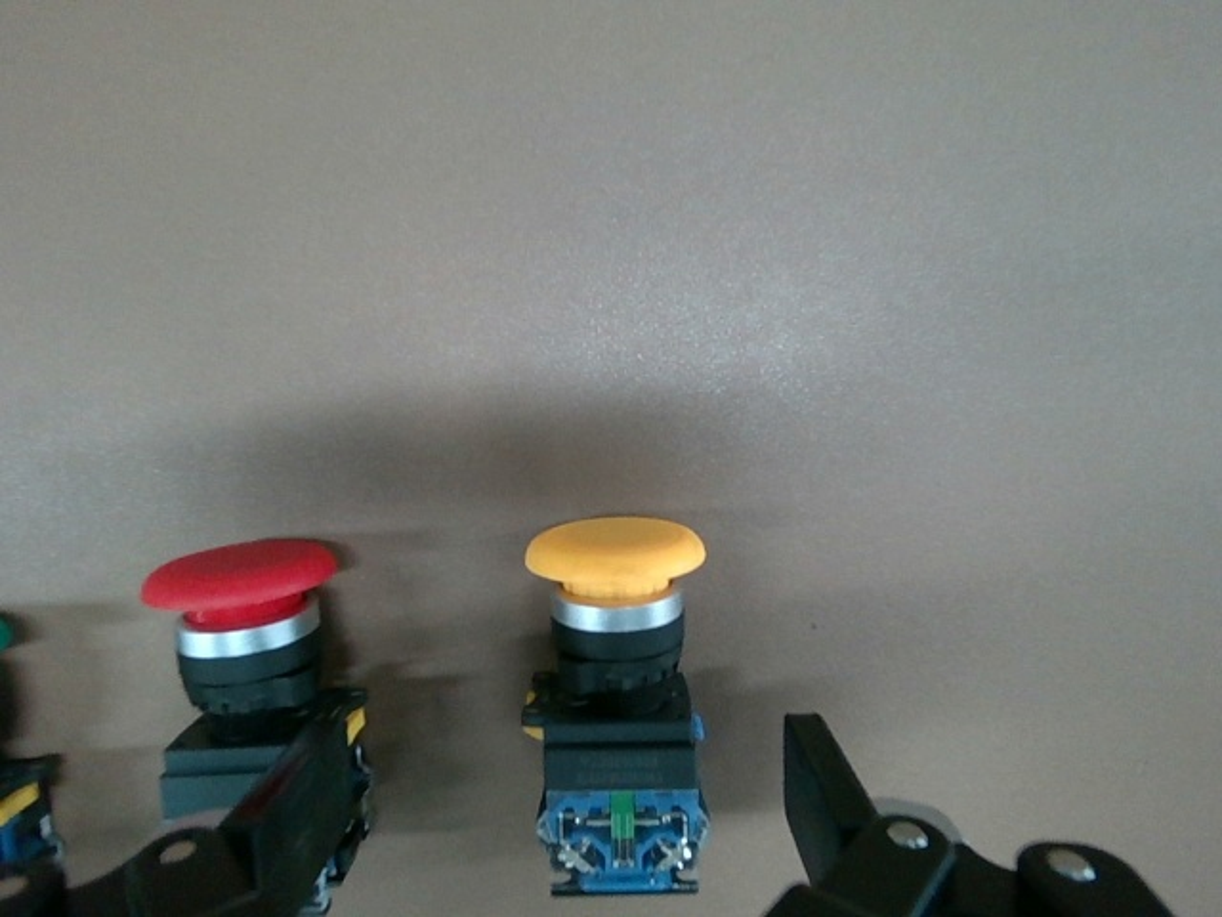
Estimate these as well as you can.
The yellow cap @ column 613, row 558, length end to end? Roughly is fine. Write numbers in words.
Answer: Four centimetres.
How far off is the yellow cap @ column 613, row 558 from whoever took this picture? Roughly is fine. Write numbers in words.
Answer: Sixteen centimetres.
